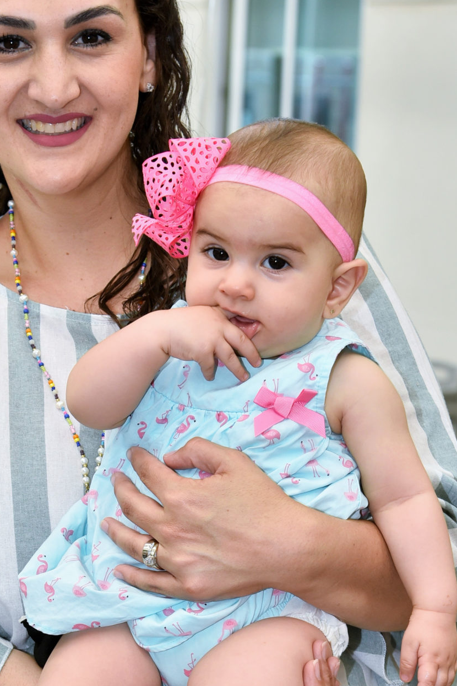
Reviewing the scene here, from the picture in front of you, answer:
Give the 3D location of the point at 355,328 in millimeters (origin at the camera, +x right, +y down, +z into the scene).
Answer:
(128, -14, 1474)

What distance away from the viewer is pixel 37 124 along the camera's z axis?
140 centimetres

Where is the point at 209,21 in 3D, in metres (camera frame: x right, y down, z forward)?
(-0.08, -1.32, 6.14)

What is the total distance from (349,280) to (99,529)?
0.33 meters

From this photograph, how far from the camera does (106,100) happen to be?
55.3 inches

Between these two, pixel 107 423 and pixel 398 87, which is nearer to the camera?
pixel 107 423

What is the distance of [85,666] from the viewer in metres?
1.31

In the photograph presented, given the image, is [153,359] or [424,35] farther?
[424,35]

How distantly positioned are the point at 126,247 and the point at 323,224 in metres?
0.26

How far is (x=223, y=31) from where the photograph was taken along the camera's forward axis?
628 cm

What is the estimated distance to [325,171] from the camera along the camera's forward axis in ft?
4.47

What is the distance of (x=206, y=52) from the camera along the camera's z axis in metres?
6.10

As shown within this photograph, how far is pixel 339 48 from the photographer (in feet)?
19.4

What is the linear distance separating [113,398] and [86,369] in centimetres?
4

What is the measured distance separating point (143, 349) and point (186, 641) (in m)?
0.27

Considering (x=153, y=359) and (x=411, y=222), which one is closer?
(x=153, y=359)

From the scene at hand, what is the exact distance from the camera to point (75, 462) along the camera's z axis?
4.78 ft

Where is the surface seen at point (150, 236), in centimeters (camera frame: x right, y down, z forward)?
(-8, -10, 143)

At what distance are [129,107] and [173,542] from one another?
1.41ft

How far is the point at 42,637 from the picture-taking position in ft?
4.65

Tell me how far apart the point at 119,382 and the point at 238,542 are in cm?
19
